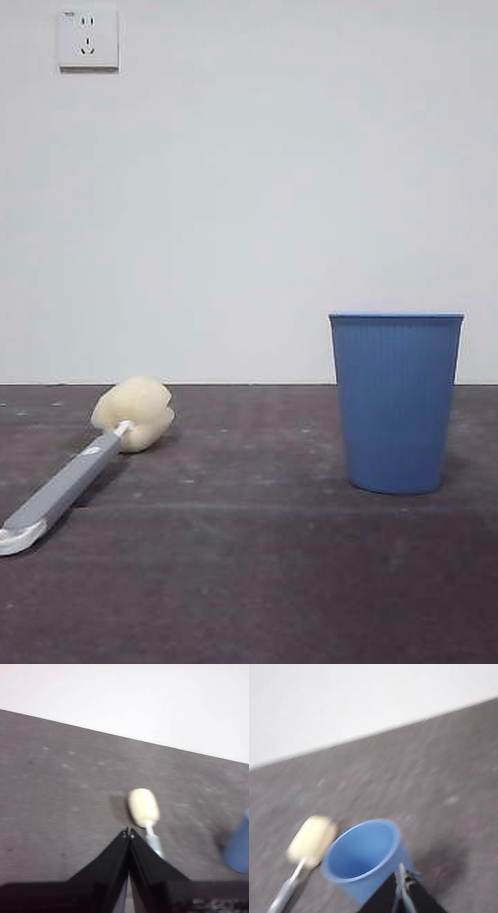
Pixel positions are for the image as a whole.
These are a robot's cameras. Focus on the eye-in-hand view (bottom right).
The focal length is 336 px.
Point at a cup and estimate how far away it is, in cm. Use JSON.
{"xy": [362, 855], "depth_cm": 38.1}
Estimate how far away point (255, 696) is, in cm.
87.0
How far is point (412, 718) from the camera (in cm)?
79.3
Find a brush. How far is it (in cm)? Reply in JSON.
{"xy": [302, 855], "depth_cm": 50.4}
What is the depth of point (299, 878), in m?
0.52
